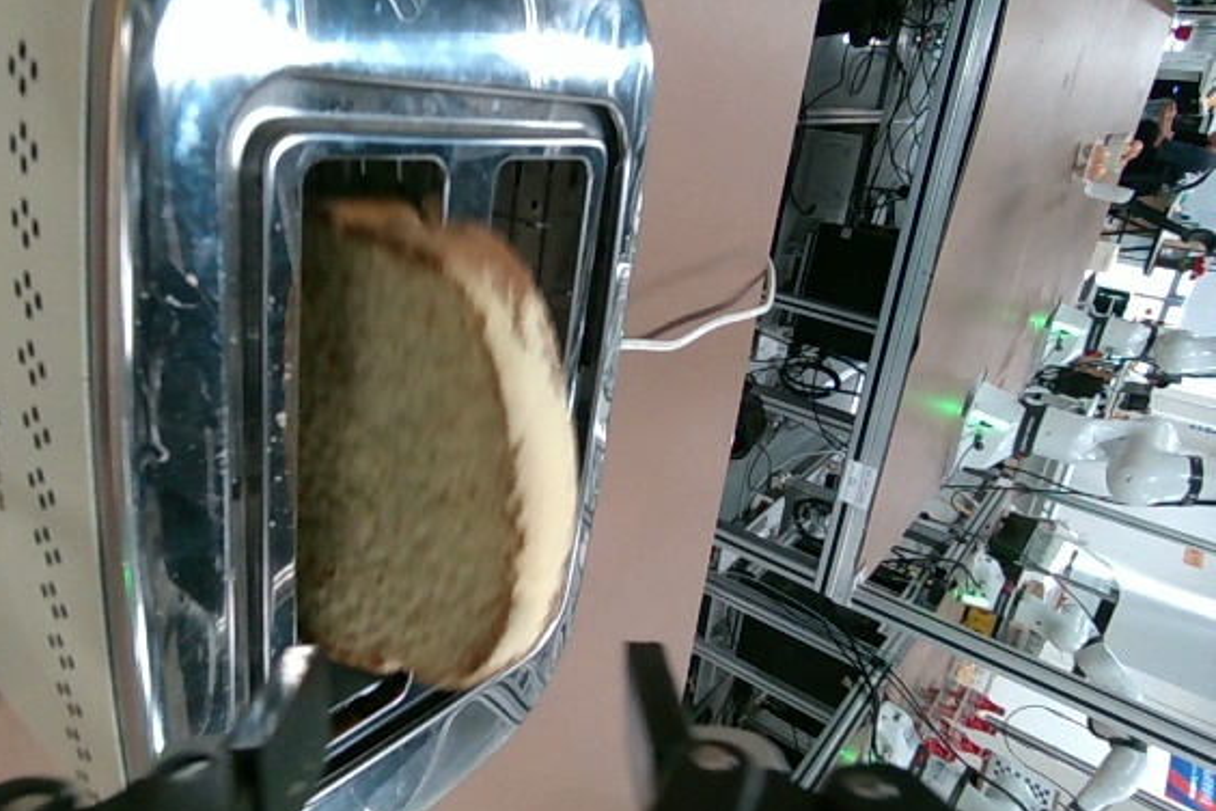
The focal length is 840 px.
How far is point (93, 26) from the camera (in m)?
0.124
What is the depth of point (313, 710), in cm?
14.5
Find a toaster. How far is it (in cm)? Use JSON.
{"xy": [160, 287], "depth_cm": 13.5}
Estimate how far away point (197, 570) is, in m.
0.156
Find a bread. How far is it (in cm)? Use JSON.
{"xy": [430, 449], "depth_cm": 16.5}
